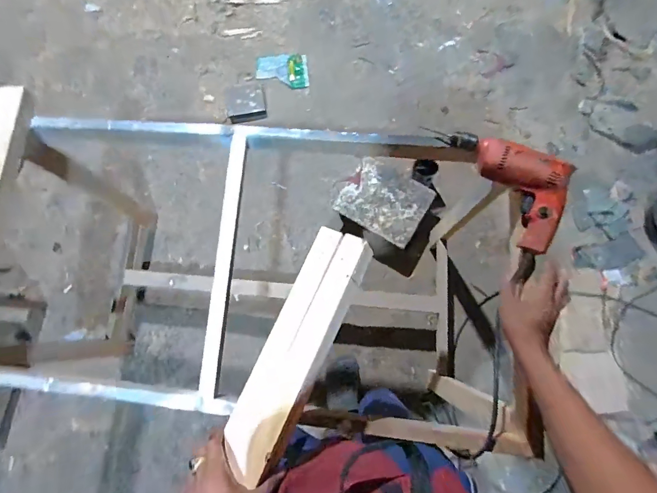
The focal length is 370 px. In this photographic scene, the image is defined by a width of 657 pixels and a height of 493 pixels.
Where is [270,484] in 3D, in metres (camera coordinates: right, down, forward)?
(-0.077, 0.307, 0.484)

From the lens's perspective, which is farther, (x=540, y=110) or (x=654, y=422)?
(x=540, y=110)

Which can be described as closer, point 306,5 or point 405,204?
point 405,204

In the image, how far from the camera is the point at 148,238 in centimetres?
148.7

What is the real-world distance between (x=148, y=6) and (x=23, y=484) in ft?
7.10

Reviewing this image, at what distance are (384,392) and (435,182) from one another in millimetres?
822

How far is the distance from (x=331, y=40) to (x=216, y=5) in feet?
2.04

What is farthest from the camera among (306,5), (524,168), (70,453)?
(306,5)

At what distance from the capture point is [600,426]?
1.480ft

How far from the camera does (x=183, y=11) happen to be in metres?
1.84

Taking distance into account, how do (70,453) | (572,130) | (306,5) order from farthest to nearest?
1. (306,5)
2. (572,130)
3. (70,453)

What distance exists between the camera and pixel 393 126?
1.73m

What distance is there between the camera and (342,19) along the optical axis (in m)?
1.85

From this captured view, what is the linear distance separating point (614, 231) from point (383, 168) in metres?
0.88

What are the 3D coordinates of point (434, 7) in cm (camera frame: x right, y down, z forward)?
(49.6, -113.1, 179.6)

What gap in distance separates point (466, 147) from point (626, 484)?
0.56 m

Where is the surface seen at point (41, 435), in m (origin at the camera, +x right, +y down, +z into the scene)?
(-1.082, 0.708, 1.351)

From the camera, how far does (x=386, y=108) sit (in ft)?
5.67

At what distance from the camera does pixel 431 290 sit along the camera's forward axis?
4.566 feet

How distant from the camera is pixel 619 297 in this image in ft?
4.67

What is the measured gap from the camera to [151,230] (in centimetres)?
149.6

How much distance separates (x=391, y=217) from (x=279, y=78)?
2.709 feet

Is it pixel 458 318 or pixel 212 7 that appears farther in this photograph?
pixel 212 7
